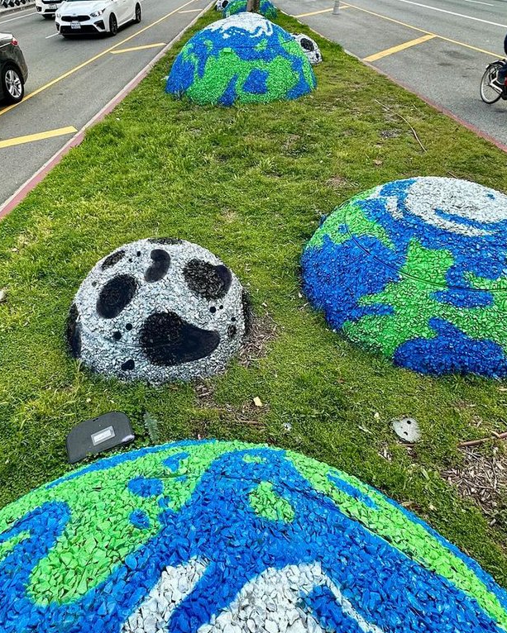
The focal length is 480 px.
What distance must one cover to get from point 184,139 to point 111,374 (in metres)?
4.83

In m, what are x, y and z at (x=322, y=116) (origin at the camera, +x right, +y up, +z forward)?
(1.17, 3.44, 8.13)

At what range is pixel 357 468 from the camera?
3038 millimetres

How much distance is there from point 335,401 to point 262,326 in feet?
2.94

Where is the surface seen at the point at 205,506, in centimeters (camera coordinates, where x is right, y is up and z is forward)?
(-16, -60, 158)

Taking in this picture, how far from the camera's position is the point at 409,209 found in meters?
3.58

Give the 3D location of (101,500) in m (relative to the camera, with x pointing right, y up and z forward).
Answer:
(-0.52, -0.62, 1.65)

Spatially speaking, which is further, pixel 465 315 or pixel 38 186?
pixel 38 186

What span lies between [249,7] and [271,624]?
16.6 metres

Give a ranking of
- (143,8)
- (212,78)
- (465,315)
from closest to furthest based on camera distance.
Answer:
(465,315)
(212,78)
(143,8)

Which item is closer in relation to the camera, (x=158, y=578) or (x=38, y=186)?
(x=158, y=578)

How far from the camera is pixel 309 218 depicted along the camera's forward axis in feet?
17.4

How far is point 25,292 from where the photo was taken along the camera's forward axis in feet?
14.1

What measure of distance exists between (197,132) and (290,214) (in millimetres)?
3117

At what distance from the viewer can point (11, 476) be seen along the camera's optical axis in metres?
2.91

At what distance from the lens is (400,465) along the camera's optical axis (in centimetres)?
309

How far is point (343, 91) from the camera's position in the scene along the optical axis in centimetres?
937

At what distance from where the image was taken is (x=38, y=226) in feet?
16.9

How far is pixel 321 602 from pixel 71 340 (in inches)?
114

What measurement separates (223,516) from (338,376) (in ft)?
7.09

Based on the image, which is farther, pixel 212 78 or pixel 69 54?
pixel 69 54

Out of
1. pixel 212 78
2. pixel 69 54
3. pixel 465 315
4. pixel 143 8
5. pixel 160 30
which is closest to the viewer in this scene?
pixel 465 315

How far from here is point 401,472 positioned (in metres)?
3.05
